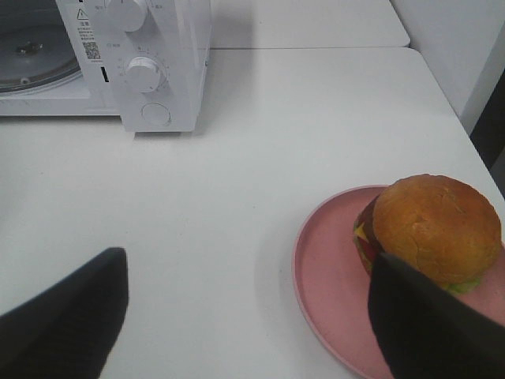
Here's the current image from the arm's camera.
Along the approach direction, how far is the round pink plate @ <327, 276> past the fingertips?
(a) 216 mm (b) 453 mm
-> a
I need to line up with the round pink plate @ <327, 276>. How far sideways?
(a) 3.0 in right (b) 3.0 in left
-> a
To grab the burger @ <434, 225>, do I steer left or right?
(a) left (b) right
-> b
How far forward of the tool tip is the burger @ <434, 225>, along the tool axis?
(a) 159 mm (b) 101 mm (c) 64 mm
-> a
